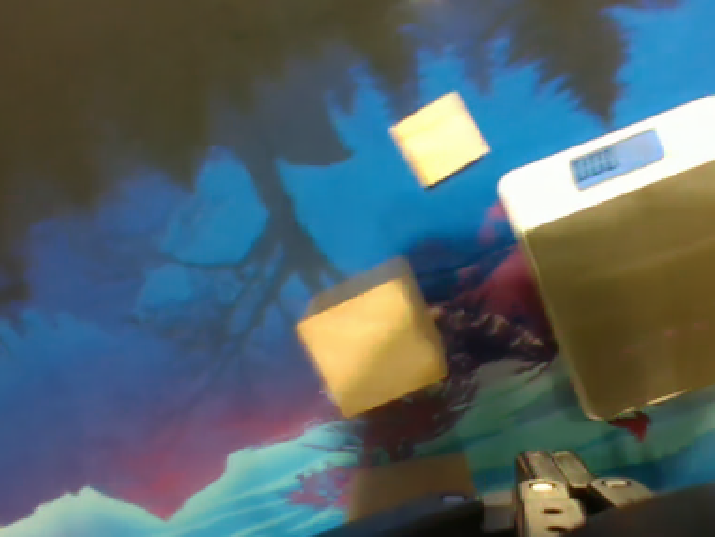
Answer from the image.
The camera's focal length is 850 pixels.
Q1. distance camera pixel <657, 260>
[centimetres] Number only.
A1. 38.1

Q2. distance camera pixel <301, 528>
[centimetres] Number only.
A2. 43.5

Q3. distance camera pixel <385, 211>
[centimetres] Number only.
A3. 39.9

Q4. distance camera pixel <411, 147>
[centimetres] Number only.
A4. 36.4

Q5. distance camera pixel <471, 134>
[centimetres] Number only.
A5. 36.1

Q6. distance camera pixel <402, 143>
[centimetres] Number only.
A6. 36.4

